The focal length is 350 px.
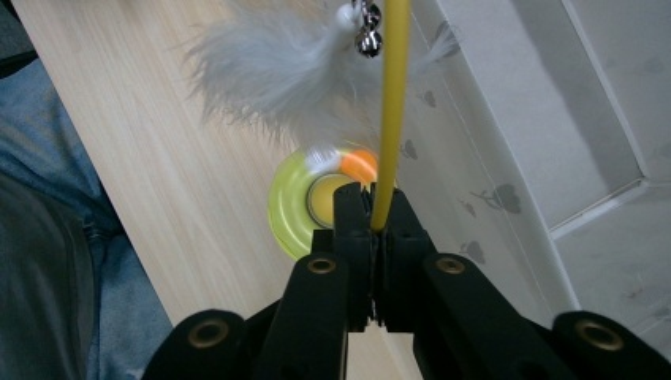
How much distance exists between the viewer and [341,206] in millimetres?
101

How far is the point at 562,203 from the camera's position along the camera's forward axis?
15.36 inches

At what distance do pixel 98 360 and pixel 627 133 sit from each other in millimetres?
633

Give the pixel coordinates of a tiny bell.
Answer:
[366, 40]

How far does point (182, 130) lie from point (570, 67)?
0.44 meters

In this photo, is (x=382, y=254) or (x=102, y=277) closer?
(x=382, y=254)

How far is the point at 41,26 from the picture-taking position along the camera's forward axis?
34.8 centimetres

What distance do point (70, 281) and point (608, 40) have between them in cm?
62.4

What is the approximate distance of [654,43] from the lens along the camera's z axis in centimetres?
34.5

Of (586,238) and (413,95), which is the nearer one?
(413,95)

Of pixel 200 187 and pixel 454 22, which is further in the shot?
pixel 454 22

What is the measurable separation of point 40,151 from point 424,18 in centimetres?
40.0

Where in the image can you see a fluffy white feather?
[269,75]

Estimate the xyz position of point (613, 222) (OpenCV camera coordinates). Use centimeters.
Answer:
(29.4, 3.5, 36.0)

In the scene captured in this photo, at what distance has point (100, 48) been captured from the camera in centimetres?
35.2

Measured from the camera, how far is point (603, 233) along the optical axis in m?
0.35

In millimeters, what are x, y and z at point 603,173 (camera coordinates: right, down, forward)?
(312, -19, 395)

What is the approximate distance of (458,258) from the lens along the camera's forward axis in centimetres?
7.6

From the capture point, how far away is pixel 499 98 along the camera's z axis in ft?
1.27
